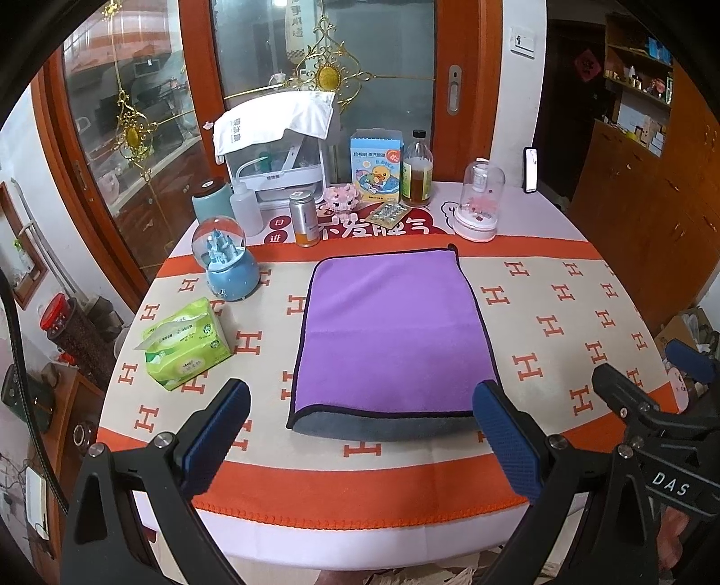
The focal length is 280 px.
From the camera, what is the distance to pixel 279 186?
619mm

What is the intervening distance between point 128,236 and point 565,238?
1642 mm

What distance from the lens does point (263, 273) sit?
0.520 m

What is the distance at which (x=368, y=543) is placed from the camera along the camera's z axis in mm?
227

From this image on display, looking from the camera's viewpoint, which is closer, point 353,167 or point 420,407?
point 420,407

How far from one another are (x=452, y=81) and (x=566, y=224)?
0.533m

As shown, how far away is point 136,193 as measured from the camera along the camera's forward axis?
76.4cm

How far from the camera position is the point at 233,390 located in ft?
0.321

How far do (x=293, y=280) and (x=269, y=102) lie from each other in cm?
42.6

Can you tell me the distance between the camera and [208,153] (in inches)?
26.28

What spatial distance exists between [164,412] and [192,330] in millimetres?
143

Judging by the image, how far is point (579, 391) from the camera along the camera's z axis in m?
0.322

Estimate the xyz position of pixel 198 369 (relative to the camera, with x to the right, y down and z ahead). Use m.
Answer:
(-0.244, 0.098, 0.364)

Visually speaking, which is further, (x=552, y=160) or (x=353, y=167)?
(x=552, y=160)

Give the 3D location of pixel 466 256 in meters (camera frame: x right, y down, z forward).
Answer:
(0.223, -0.100, 0.534)

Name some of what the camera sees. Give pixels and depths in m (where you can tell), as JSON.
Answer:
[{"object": "orange-bordered cloth", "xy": [563, 324], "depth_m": 0.408}, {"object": "purple towel", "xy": [392, 333], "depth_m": 0.414}, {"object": "glass dome", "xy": [479, 203]}, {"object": "green tissue pack", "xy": [185, 347], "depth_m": 0.342}, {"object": "blue snow globe", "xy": [225, 261], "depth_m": 0.433}]

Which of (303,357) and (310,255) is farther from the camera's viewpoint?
(310,255)

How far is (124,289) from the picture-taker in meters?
1.022
